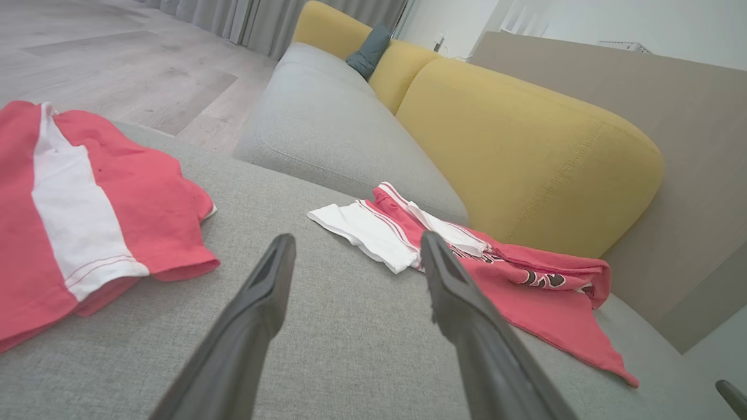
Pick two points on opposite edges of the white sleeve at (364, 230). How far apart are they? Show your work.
True size ≈ 12.8 cm
Edges: (326, 206), (417, 264)
Size in the image = √((417 - 326)² + (264 - 206)²) = 108 px
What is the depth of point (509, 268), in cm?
40.0
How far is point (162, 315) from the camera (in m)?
0.201
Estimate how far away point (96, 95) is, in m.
1.159
